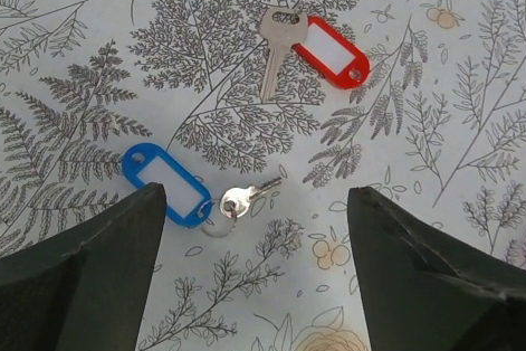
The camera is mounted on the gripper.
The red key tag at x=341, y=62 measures 2.3cm across.
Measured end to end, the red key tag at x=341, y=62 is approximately 3.8cm.
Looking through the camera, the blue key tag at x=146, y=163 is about 20.4cm away.
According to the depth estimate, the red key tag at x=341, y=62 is 22.4cm from the camera.
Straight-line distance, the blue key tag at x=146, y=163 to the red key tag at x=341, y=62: 11.0cm.
